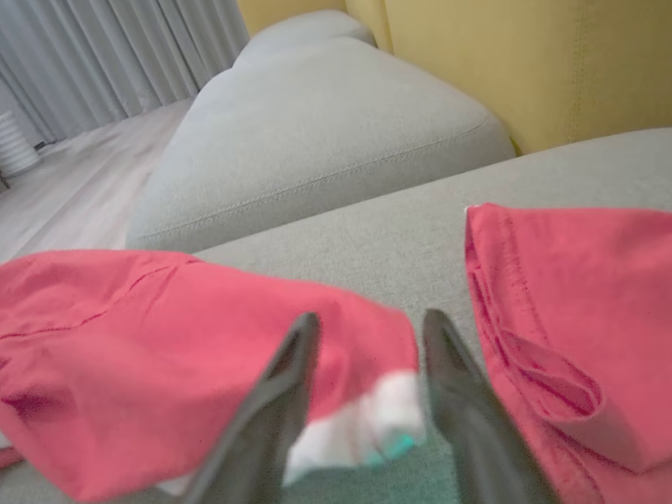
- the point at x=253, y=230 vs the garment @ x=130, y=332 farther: point at x=253, y=230
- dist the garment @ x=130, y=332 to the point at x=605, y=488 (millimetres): 223
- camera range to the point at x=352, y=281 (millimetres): 244
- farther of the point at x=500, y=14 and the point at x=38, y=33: point at x=38, y=33
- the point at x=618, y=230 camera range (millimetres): 156
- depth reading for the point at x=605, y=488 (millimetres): 96
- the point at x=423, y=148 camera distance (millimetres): 521
